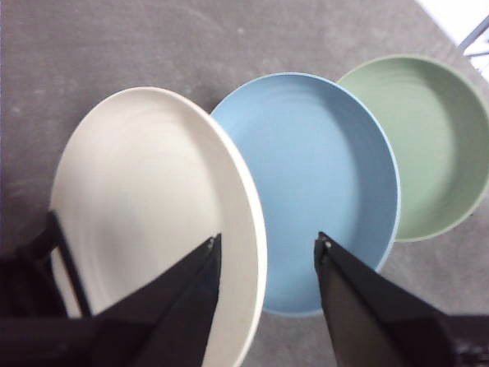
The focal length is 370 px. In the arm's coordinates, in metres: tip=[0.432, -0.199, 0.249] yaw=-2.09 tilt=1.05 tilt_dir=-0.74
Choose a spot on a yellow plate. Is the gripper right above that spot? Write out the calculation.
Yellow plate: at (149, 211)
Spot straight below the gripper: (166, 366)
Offset right in the picture ≈ -0.042 m
Offset up in the picture ≈ 0.077 m
Picture right, in the arm's axes = (cos(yaw), sin(yaw)) = (cos(-2.09), sin(-2.09)) = (-0.496, -0.868)
Picture up, in the arm's axes = (-sin(yaw), cos(yaw)) = (0.868, -0.496)
Move = offset right * picture right + offset up * picture up = -0.042 * (-0.496, -0.868) + 0.077 * (0.868, -0.496) = (0.088, -0.002) m
Goal = tip + move = (0.432, -0.199) + (0.088, -0.002) = (0.520, -0.201) m
Distance to move = sqrt(0.088^2 + (-0.002)^2) = 0.088 m
Lined up (within 0.02 m)? 0.088 >= 0.02, so no
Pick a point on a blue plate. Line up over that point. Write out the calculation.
Blue plate: at (316, 170)
Spot straight below the gripper: (166, 366)
Offset right in the picture ≈ 0.085 m
Offset up in the picture ≈ 0.133 m
Picture right, in the arm's axes = (cos(yaw), sin(yaw)) = (cos(-2.09), sin(-2.09)) = (-0.496, -0.868)
Picture up, in the arm's axes = (-sin(yaw), cos(yaw)) = (0.868, -0.496)
Move = offset right * picture right + offset up * picture up = 0.085 * (-0.496, -0.868) + 0.133 * (0.868, -0.496) = (0.073, -0.140) m
Goal = tip + move = (0.432, -0.199) + (0.073, -0.140) = (0.505, -0.339) m
Distance to move = sqrt(0.073^2 + (-0.140)^2) = 0.158 m
Lined up already (within 0.02 m)? 0.158 >= 0.02, so no
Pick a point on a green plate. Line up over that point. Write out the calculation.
Green plate: at (427, 154)
Spot straight below the gripper: (166, 366)
Offset right in the picture ≈ 0.227 m
Offset up in the picture ≈ 0.198 m
Picture right, in the arm's axes = (cos(yaw), sin(yaw)) = (cos(-2.09), sin(-2.09)) = (-0.496, -0.868)
Picture up, in the arm's axes = (-sin(yaw), cos(yaw)) = (0.868, -0.496)
Move = offset right * picture right + offset up * picture up = 0.227 * (-0.496, -0.868) + 0.198 * (0.868, -0.496) = (0.059, -0.295) m
Goal = tip + move = (0.432, -0.199) + (0.059, -0.295) = (0.491, -0.494) m
Distance to move = sqrt(0.059^2 + (-0.295)^2) = 0.301 m
Lined up already (within 0.02 m)? 0.301 >= 0.02, so no
